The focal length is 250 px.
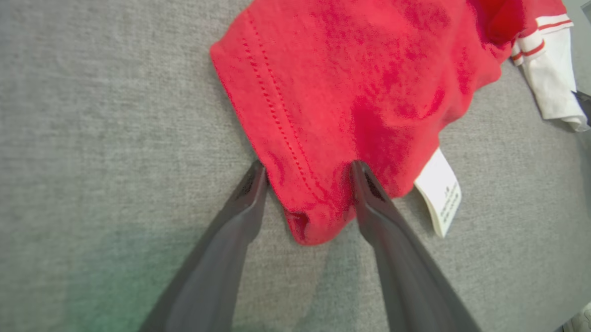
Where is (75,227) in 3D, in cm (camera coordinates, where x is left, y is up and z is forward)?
(6.2, -1.7, 6.8)

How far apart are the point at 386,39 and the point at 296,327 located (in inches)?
4.42

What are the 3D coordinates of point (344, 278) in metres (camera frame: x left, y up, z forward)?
(-0.019, -0.044, 0.096)

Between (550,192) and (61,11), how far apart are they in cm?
26.7

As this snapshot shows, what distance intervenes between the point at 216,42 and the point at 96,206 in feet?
0.212

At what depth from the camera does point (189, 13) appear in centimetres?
8.6

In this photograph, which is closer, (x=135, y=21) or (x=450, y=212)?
(x=135, y=21)

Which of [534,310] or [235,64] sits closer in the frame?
[235,64]

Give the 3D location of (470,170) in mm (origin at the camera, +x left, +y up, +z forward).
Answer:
(-92, -2, 125)

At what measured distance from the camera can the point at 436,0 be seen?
0.302 feet

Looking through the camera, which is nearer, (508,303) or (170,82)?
(170,82)

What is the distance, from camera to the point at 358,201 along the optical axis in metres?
0.084

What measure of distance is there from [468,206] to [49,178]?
16.7 centimetres

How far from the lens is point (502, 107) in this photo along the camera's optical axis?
144 millimetres

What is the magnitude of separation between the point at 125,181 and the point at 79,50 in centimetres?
4.4

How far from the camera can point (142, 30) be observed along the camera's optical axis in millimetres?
79

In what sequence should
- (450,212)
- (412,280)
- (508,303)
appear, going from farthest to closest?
(508,303)
(450,212)
(412,280)

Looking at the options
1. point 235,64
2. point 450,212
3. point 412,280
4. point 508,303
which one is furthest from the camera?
point 508,303

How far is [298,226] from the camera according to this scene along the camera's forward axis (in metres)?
0.090

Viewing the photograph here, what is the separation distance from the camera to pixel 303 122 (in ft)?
0.293

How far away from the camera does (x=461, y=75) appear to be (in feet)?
0.376

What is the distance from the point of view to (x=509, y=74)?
0.500 feet

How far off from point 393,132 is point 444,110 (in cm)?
3.0
